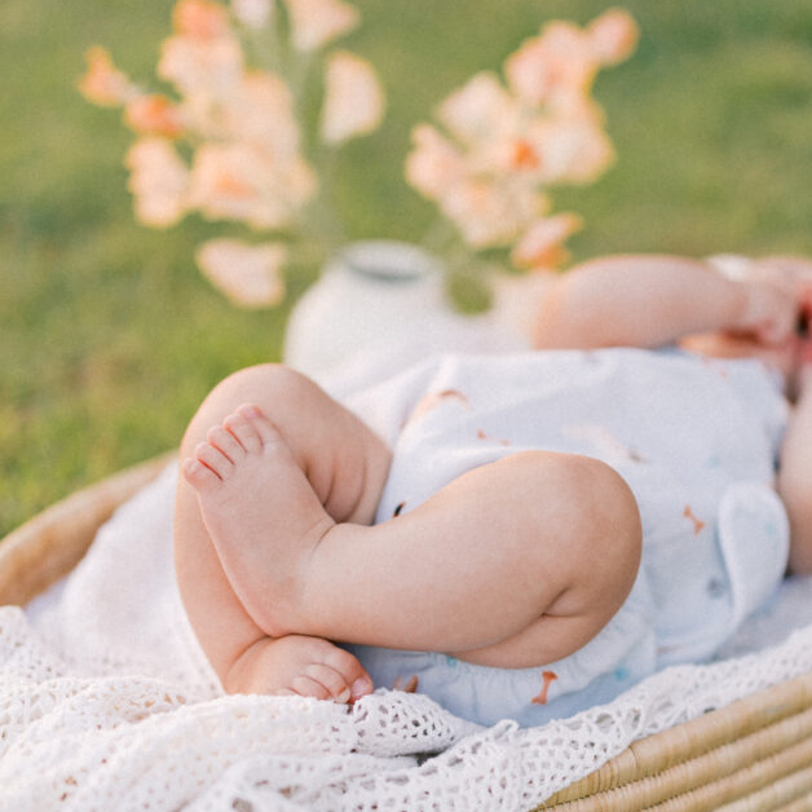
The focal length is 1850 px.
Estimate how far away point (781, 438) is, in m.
0.982
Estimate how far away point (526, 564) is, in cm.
77.6
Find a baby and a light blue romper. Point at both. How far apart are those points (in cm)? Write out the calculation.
Baby: at (541, 494), depth ≈ 78.2 cm
Light blue romper: at (666, 472), depth ≈ 89.7 cm
Difference across the image ≈ 6.6 cm
Depth difference = 89.7 − 78.2 = 11.5 cm
Total distance = √(difference across the image² + depth difference²) = √(6.6² + 11.5²) = 13.3 cm
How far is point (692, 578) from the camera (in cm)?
90.7
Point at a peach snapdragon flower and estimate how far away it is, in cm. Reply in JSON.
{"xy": [241, 122], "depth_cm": 106.3}
